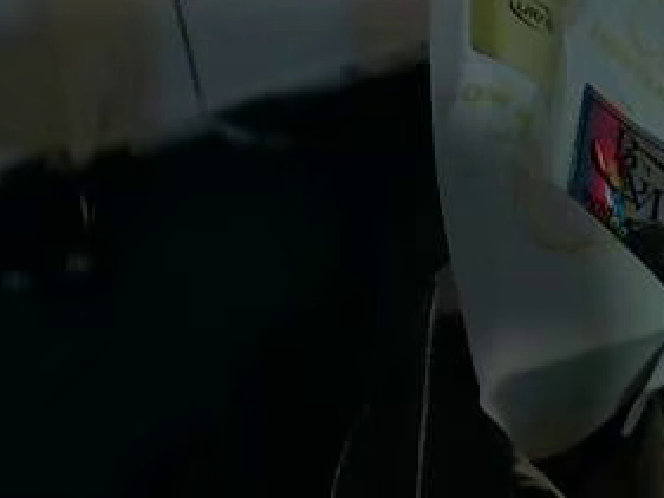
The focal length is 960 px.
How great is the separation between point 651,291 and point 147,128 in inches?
28.11

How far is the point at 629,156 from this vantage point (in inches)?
4.02

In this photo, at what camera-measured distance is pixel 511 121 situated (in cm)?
8.0

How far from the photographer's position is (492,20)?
88 millimetres

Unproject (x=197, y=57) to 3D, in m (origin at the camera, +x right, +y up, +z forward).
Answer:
(-0.105, 0.152, 0.765)

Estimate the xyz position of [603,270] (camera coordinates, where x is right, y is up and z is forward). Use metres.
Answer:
(0.020, -0.002, 0.070)

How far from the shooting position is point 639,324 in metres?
0.07

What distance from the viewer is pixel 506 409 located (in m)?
0.07

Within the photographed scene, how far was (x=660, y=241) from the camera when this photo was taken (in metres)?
0.09

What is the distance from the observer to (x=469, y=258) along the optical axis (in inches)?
2.82

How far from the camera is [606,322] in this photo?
0.07m

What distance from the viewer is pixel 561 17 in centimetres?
9.5

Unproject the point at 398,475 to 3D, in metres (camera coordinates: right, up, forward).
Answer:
(0.005, -0.016, 0.069)
